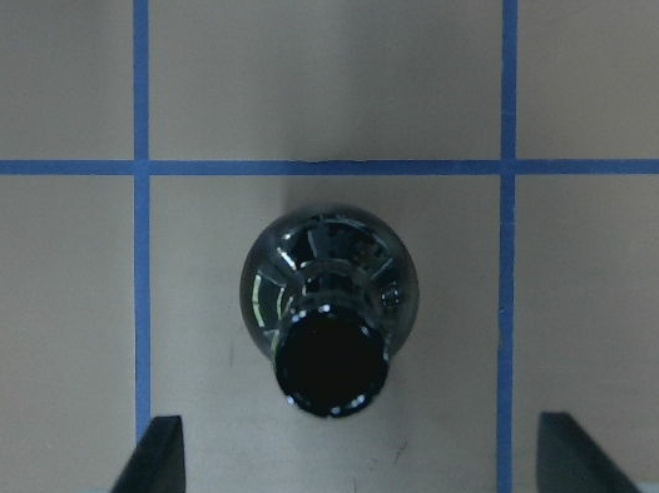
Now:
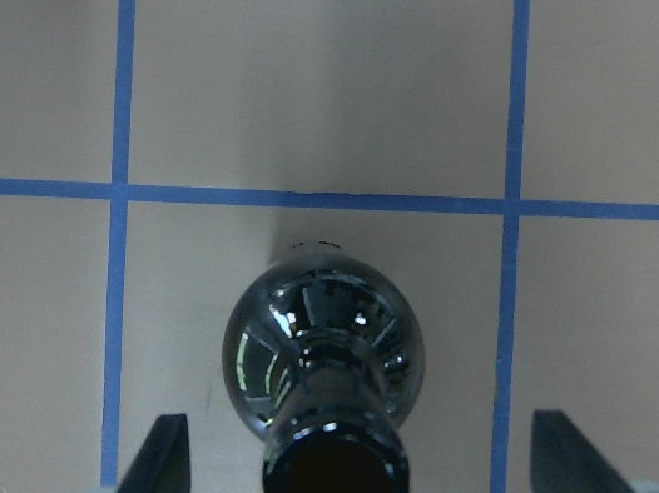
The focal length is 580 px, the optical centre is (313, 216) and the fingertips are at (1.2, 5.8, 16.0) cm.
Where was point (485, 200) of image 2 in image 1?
[482, 162]
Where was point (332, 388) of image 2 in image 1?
[328, 290]
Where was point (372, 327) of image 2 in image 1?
[372, 263]
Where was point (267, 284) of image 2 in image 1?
[276, 230]
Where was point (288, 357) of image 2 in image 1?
[294, 287]
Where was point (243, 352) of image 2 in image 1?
[257, 291]
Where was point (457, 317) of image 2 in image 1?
[460, 272]
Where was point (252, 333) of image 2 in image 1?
[264, 274]
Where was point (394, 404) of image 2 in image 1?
[391, 332]
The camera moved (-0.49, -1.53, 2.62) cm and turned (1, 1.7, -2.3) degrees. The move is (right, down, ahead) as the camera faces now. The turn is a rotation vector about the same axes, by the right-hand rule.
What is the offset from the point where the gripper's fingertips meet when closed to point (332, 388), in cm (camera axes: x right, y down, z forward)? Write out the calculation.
In image 1: (328, 290)
Lens distortion: small
Without the rotation = (328, 290) rotated by (-1, -1.7, 2.3) degrees = (308, 300)
Parallax in y = 300 − 388 = -88 px
Pixels from centre = 300 − 216 = 84 px
Depth = (focal length × move down − pixels from centre × move ahead) ÷ parallax = (580 × (-1.53) − 84 × 2.62) ÷ (-88) = (-887.4 − 220.08) ÷ (-88) = -1107.48 ÷ (-88) = 12.6 cm
Right of the camera = (x − centre x) × depth ÷ focal length = (332 − 313) × 12.6 ÷ 580 = 0.4 cm
Down from the camera = (y − centre y) × depth ÷ focal length = (388 − 216) × 12.6 ÷ 580 = 3.7 cm
From the fingertips = (right, down, depth) − fingertips = (0.4, 3.7, 12.6) − (1.2, 5.8, 16.0) = (-0.8, -2.1, -3.4) cm
Would the fingertips close on that exact spot? no
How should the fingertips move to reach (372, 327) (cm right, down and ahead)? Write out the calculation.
In image 1: (372, 263)
Lens distortion: small
Without the rotation = (372, 263) rotated by (-1, -1.7, 2.3) degrees = (353, 275)
Parallax in y = 275 − 327 = -52 px
Pixels from centre = 275 − 216 = 59 px
Depth = (focal length × move down − pixels from centre × move ahead) ÷ parallax = (580 × (-1.53) − 59 × 2.62) ÷ (-52) = (-887.4 − 154.58) ÷ (-52) = -1041.98 ÷ (-52) = 20.0 cm
Right of the camera = (x − centre x) × depth ÷ focal length = (372 − 313) × 20.0 ÷ 580 = 2.0 cm
Down from the camera = (y − centre y) × depth ÷ focal length = (327 − 216) × 20.0 ÷ 580 = 3.8 cm
From the fingertips = (right, down, depth) − fingertips = (2.0, 3.8, 20.0) − (1.2, 5.8, 16.0) = (0.8, -2.0, 4.0) cm
Would the fingertips close on that exact spot? no
